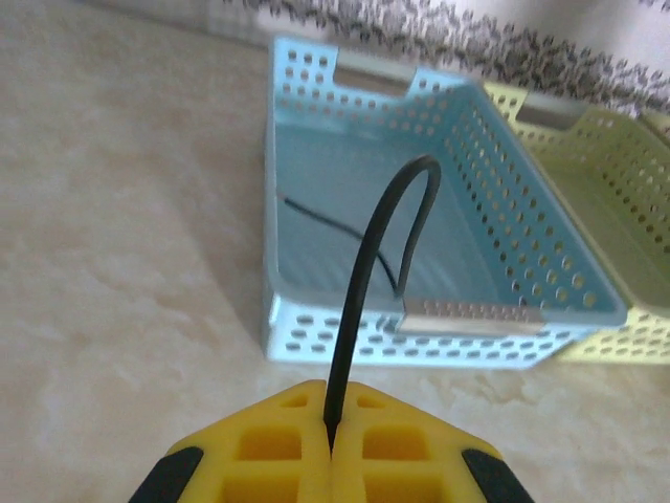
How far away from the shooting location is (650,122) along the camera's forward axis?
18.75 inches

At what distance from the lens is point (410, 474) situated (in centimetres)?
5.9

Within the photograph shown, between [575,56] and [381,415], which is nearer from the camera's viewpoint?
[381,415]

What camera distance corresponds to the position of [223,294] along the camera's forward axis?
0.892 feet

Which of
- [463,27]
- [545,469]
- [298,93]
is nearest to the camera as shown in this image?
[545,469]

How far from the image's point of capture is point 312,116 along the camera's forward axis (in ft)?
1.381

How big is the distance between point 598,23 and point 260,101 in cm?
45.3

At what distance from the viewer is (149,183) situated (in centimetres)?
32.0

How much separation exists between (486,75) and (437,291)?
1.331ft

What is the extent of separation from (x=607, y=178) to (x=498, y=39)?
229 millimetres

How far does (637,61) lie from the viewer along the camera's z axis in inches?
22.19

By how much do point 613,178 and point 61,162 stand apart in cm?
56.7

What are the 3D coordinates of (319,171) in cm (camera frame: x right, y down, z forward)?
(-0.8, -7.7, 38.3)

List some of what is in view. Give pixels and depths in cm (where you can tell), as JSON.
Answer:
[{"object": "blue basket", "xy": [314, 333], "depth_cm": 22.0}, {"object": "black cable", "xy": [361, 272]}]

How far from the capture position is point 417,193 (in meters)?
0.398

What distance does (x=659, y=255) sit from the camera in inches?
16.64

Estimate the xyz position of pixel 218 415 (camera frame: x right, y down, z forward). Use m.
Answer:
(-0.059, 0.087, 0.221)

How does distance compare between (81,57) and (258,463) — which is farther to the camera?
(81,57)
